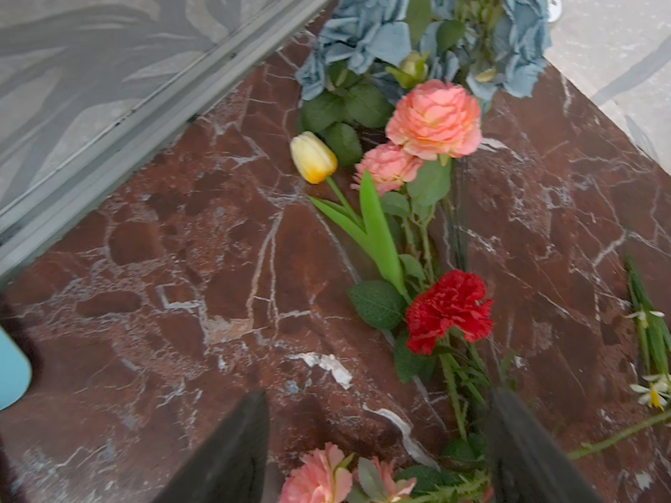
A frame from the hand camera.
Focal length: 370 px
To bring the red carnation to the middle of the view, should the image content be dragged right or left? Answer: left
Is a right pan the correct fix for the red carnation being off-centre? Answer: yes
